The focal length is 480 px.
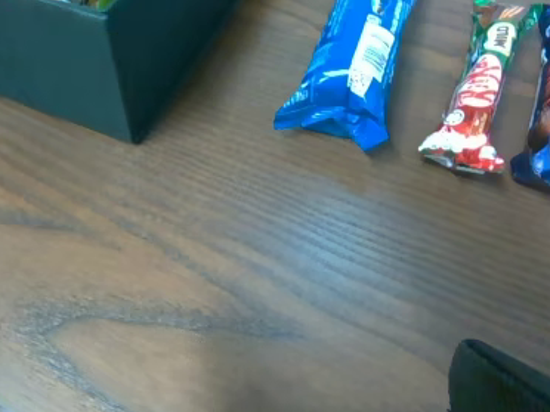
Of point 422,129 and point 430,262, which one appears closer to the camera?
point 430,262

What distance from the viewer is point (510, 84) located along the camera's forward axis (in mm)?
293

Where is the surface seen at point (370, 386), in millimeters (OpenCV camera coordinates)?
(36, 70, 192)

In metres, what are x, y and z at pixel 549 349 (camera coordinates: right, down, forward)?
(0.109, 0.058, 0.208)

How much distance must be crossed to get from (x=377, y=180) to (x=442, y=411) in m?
0.107

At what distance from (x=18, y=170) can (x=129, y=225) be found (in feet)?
0.224

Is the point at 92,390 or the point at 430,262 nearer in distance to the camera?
the point at 92,390

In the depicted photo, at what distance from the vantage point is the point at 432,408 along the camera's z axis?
0.624ft

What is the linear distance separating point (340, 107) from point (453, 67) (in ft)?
0.341

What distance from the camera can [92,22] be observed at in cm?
18.9

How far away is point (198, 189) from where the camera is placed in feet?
0.764

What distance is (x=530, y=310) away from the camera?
217 millimetres

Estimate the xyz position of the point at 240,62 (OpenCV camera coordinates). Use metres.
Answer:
(-0.021, -0.085, 0.284)

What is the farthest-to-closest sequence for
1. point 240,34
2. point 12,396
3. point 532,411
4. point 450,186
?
point 240,34, point 450,186, point 12,396, point 532,411

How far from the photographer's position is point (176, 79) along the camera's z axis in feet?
0.879

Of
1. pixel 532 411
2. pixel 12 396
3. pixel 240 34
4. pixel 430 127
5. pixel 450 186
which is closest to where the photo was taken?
pixel 532 411

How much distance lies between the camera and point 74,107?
0.238 meters

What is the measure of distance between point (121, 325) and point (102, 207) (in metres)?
0.060

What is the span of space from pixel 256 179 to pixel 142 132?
0.067 meters

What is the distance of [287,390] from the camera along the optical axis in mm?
187

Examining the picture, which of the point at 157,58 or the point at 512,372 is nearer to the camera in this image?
the point at 512,372

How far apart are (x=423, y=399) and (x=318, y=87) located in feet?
0.455

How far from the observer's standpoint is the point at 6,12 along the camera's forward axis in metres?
0.198
